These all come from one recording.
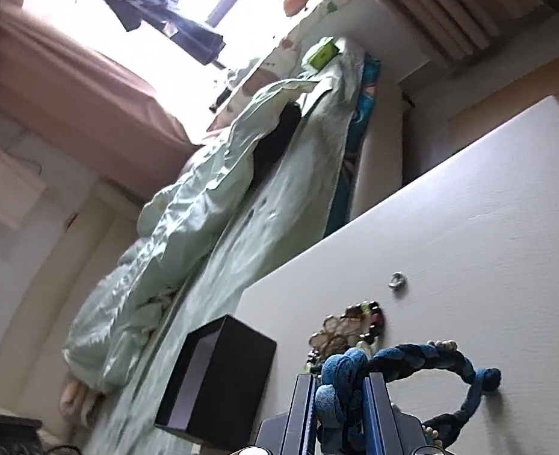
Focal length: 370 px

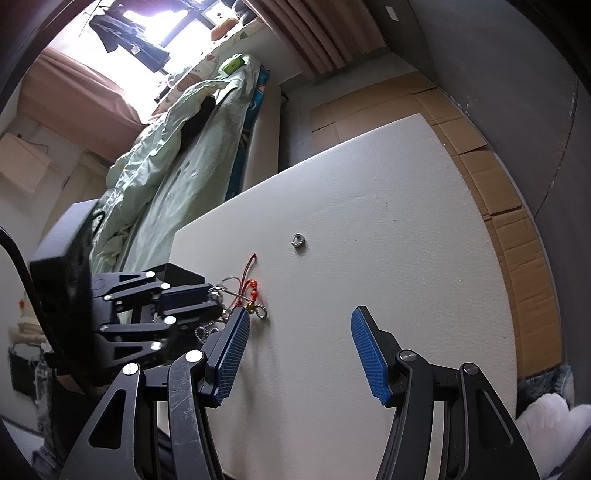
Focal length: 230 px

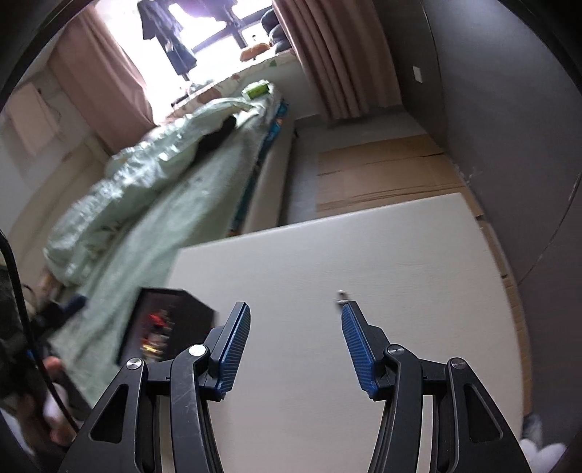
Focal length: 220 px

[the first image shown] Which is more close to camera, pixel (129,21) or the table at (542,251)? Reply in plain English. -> The table at (542,251) is nearer.
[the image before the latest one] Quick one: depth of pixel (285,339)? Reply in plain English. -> About 0.184 meters.
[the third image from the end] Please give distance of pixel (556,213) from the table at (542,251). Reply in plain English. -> Best guess: 0.025 meters.
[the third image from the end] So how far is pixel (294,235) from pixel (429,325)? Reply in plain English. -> roughly 0.438 meters
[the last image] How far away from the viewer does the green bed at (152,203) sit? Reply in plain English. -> I'd say 0.598 meters.
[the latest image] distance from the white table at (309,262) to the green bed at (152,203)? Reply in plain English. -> About 0.606 meters, straight-line.
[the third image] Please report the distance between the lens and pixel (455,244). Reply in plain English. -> The camera is 0.178 meters from pixel (455,244).
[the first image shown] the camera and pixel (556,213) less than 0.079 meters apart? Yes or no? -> no
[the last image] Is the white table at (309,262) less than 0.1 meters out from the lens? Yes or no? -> no
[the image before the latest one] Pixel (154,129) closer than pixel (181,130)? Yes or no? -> no
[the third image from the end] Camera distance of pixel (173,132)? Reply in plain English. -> Looks like 2.006 meters.
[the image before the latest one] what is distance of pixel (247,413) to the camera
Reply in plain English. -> Somewhere near 0.172 meters.
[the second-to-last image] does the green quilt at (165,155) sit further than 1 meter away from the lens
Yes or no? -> no
